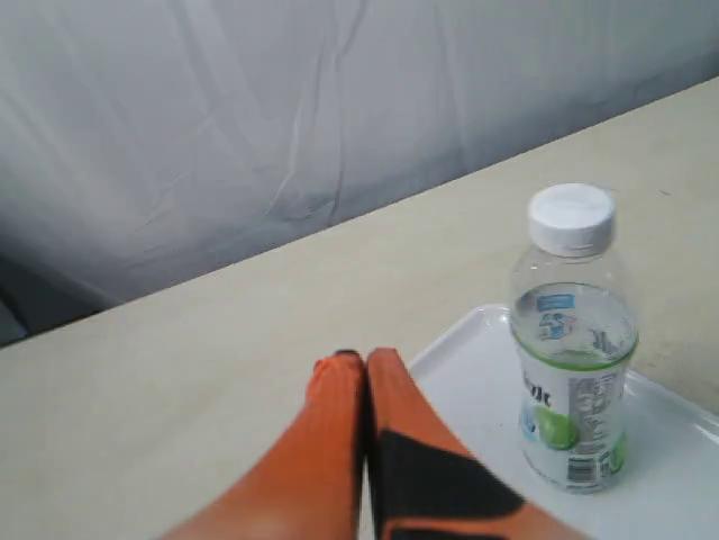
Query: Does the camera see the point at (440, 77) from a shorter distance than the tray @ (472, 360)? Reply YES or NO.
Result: NO
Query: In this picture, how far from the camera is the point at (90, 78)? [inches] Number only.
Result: 23.8
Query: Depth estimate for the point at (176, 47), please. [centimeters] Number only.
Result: 61.5
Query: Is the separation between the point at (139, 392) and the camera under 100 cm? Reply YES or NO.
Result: YES
